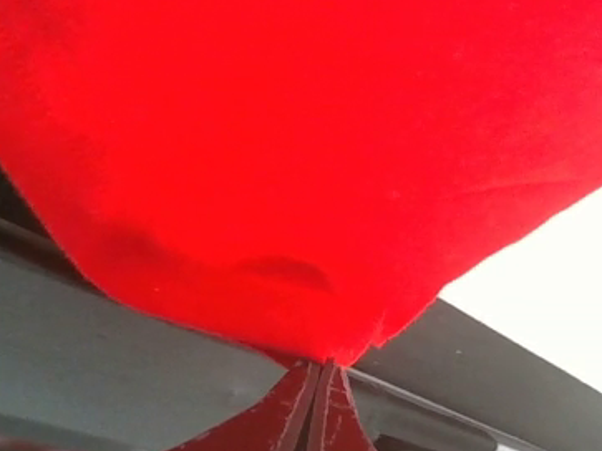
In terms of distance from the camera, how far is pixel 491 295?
0.768ft

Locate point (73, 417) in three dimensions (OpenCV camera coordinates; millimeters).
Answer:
(-58, 49, 166)

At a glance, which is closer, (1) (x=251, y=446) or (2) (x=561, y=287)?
(1) (x=251, y=446)

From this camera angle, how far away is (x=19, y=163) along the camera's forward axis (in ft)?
0.475

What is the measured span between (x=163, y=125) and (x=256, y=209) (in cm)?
3.1

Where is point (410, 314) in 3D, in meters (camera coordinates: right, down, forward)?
(0.035, 0.028, 0.201)

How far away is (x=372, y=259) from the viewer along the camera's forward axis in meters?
0.184

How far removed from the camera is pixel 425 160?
0.185m

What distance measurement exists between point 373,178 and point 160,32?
2.63 inches

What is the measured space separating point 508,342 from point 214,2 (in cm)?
17.0

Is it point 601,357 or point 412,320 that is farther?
point 601,357

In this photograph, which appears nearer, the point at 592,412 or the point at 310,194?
the point at 310,194

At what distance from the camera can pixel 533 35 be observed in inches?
7.34

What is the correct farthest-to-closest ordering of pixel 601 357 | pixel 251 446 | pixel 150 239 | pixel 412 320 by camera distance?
pixel 601 357, pixel 412 320, pixel 150 239, pixel 251 446

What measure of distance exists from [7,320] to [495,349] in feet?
0.568

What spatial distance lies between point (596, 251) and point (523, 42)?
0.110m

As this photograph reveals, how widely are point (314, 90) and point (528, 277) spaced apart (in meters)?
0.123

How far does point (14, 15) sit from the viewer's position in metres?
0.138

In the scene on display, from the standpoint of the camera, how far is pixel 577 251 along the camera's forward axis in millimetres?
250

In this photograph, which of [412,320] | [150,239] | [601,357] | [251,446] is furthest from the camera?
[601,357]

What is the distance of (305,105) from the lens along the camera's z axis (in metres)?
0.168

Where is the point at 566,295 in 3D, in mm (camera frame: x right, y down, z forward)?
(108, 29, 255)

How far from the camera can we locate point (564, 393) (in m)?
0.278
